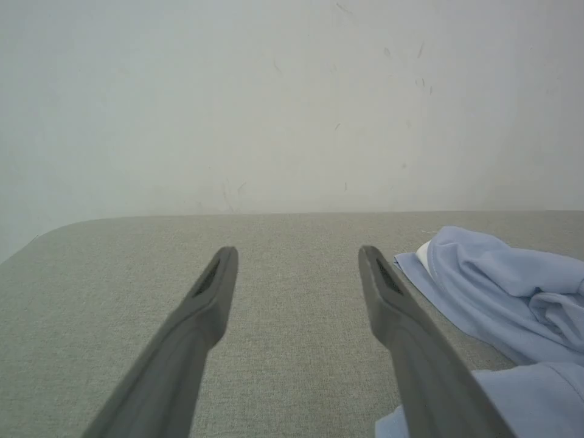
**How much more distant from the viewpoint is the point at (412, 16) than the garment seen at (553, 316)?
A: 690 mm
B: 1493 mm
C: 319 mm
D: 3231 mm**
C

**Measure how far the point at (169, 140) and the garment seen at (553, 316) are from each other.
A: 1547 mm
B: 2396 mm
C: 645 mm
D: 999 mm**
C

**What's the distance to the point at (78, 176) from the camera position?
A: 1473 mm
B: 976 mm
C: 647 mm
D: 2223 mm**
C

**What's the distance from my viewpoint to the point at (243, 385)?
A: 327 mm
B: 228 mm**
B

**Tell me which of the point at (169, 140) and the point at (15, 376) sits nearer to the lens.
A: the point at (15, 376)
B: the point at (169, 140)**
A

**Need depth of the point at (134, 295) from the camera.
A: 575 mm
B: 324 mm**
B

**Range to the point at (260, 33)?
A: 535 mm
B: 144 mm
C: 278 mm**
A

